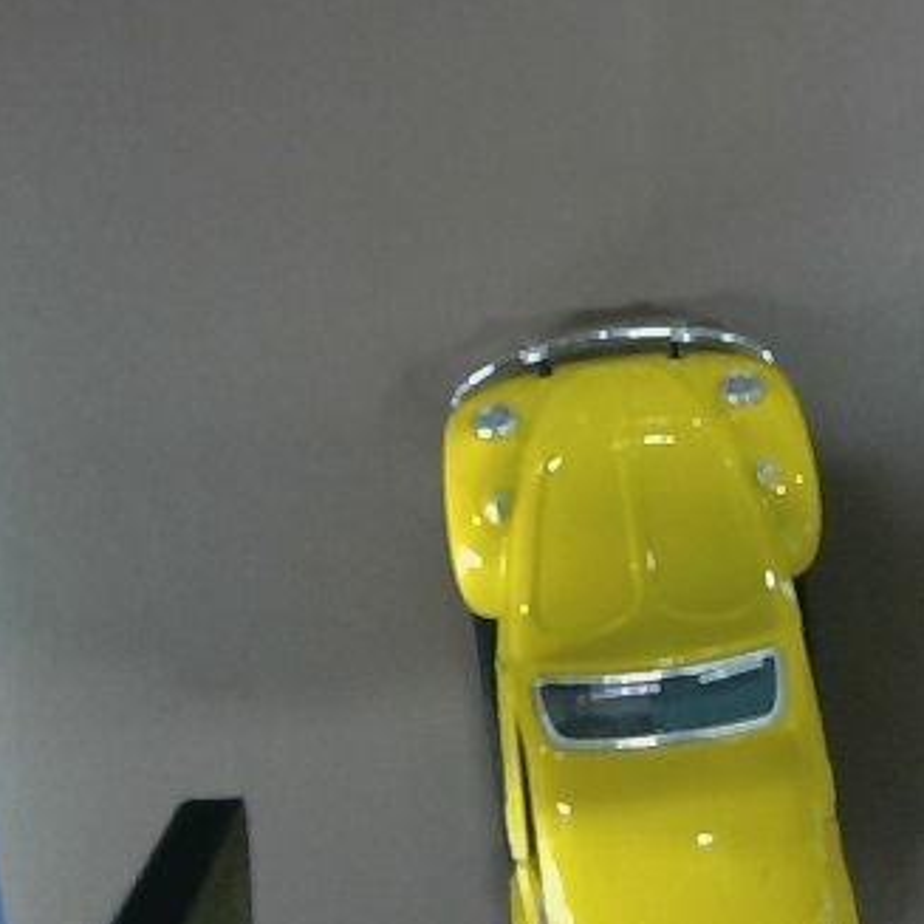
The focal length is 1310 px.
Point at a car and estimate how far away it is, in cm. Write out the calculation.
Position in the image: (628, 467)
Opposite edges: (497, 700), (812, 670)
Apparent size = sqrt((812 - 497)^2 + (700 - 670)^2) = 316 px
Physical size ≈ 3.8 cm
Distance from the camera = focal length * physical size / apparent size = 1310 * 3.8 / 316 = 15.8 cm
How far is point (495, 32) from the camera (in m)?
0.178
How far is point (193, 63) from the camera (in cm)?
17.8
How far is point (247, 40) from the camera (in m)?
0.177
